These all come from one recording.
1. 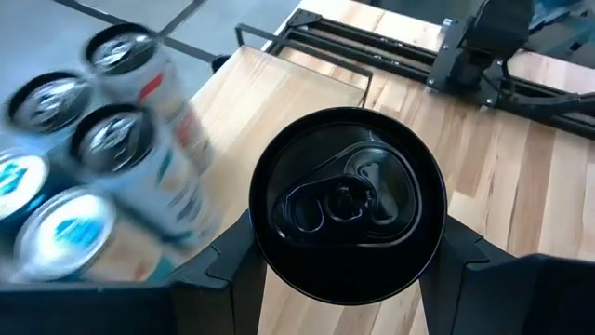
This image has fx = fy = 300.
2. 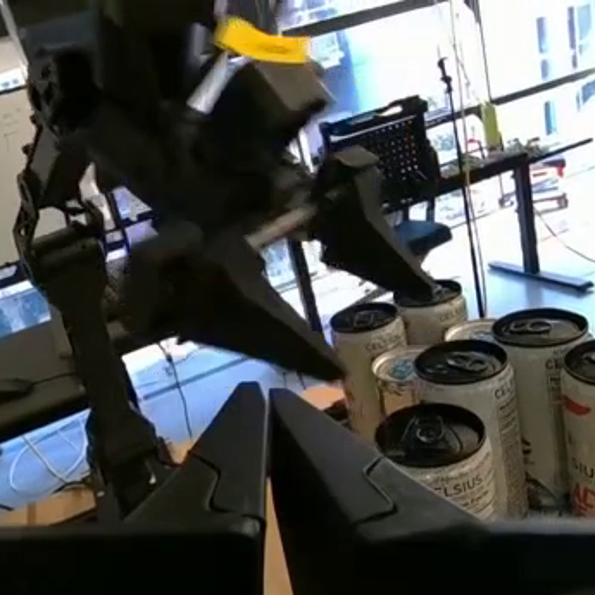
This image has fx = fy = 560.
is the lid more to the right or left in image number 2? right
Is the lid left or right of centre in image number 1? left
